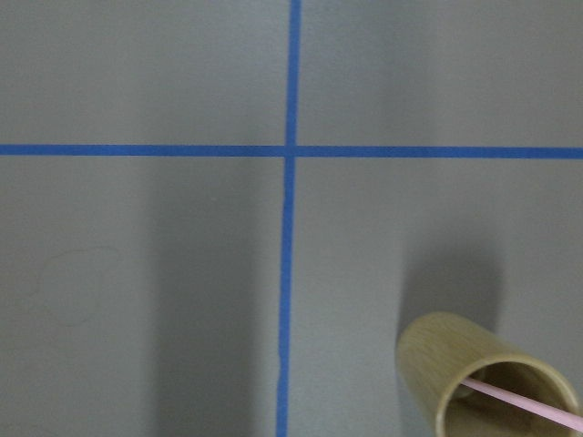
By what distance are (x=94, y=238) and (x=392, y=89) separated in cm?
29.8

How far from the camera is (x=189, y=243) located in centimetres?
37.8

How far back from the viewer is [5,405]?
0.385 metres

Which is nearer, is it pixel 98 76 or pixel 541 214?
pixel 541 214

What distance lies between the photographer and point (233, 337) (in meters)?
0.374

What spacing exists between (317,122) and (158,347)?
24.6 centimetres

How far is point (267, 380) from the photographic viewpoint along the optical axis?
37.1 cm

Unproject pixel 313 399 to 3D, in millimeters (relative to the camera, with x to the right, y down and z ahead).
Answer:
(19, 159, 369)

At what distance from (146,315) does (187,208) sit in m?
0.104

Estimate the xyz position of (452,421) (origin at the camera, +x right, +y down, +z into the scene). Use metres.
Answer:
(0.114, 0.146, 0.300)

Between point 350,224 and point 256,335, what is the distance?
128mm

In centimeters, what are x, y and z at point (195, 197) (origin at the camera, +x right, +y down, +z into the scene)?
(-8.7, -1.8, 37.8)

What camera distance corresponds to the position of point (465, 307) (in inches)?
14.26

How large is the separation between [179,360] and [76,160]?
8.03 inches

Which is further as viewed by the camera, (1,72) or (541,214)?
(1,72)

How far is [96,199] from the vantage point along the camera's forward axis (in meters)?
0.383

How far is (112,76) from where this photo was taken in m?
0.384

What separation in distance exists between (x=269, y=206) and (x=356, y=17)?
184 millimetres

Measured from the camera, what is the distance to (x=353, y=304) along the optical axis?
368mm

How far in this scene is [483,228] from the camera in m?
0.362
